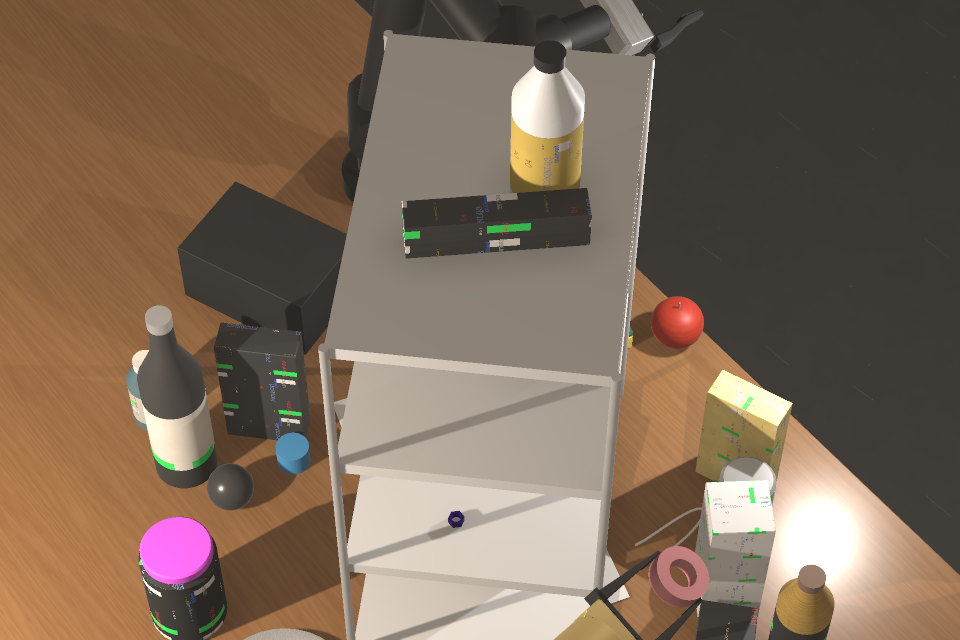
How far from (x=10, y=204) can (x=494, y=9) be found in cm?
78.7

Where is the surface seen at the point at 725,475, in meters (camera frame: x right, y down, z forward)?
(0.286, 0.181, 2.536)

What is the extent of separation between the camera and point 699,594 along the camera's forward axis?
2269 millimetres

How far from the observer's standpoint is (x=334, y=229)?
2785mm

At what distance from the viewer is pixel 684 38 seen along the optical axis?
4267 mm

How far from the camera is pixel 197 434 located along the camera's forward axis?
8.504ft

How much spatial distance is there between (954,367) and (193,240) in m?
1.578

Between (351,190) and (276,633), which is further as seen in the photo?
(351,190)

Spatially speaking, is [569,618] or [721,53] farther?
[721,53]

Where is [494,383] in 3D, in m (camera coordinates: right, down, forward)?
(0.015, 0.066, 2.259)

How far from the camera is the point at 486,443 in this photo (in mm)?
2214

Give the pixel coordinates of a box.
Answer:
(496,223)

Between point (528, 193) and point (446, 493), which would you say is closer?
point (528, 193)

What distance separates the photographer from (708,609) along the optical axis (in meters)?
2.501

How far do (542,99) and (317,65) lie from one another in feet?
3.699

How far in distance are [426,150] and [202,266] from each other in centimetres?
66.0

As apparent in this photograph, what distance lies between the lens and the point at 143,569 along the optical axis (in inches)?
96.40

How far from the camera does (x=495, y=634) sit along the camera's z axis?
8.300ft
